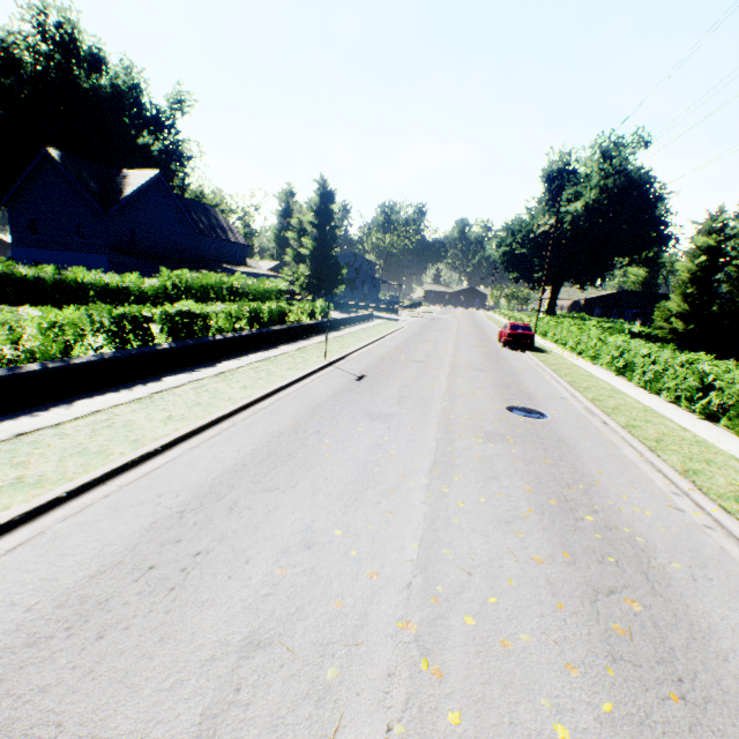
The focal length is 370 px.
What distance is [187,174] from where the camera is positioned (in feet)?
164

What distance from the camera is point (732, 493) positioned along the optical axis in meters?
6.42

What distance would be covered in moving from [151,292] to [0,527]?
1987 cm

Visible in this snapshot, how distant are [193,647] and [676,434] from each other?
11.2 meters

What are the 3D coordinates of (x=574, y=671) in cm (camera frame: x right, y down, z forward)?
(172, 253, 309)

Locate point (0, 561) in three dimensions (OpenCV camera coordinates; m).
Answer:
(-3.64, 1.90, 3.65)

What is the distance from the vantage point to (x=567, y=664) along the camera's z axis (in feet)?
10.3

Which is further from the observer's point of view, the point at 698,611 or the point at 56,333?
the point at 56,333

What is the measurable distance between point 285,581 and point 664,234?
66016 mm

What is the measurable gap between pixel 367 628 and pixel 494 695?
110 centimetres

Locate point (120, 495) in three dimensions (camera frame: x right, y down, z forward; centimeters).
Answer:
(-328, 167, 487)

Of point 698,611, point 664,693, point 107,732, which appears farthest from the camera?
point 698,611

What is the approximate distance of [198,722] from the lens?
98.1 inches

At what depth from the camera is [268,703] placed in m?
2.64

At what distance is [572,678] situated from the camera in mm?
3039

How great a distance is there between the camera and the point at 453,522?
16.3ft

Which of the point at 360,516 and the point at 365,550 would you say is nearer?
the point at 365,550

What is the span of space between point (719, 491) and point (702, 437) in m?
3.82

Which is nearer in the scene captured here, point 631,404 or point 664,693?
point 664,693

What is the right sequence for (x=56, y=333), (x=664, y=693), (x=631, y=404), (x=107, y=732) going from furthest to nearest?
(x=631, y=404)
(x=56, y=333)
(x=664, y=693)
(x=107, y=732)

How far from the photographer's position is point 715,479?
691cm

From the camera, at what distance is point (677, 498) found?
631cm

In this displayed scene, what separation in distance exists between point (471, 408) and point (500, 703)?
783cm
